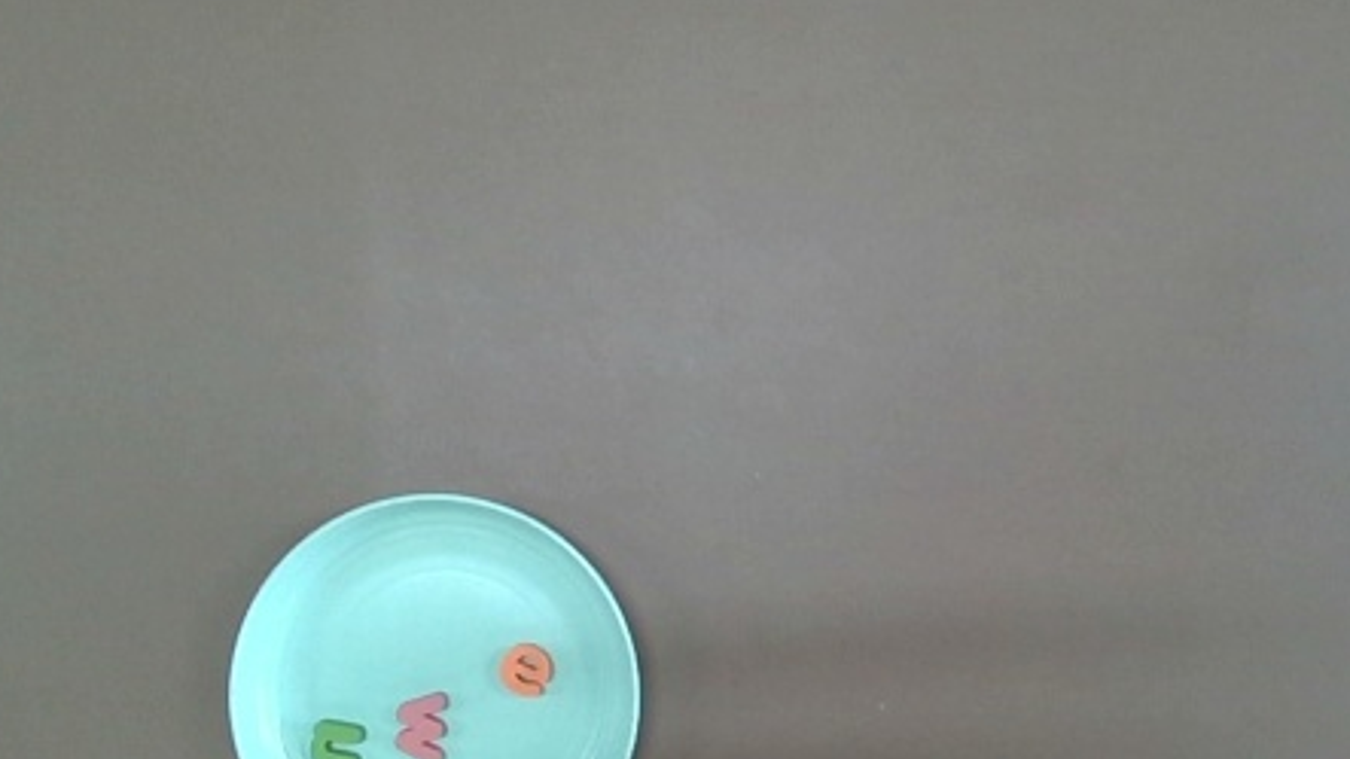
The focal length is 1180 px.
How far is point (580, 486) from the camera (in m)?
0.594
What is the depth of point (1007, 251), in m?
0.595
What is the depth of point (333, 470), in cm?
59.2
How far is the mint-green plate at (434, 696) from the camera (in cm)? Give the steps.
Real span: about 19.8 cm
Opposite edges: (230, 696), (638, 696)
Span in the image = 638 - 230 = 408 px
Depth = focal length * real span / span in the image = 1180 * 19.8 / 408 = 57.3 cm
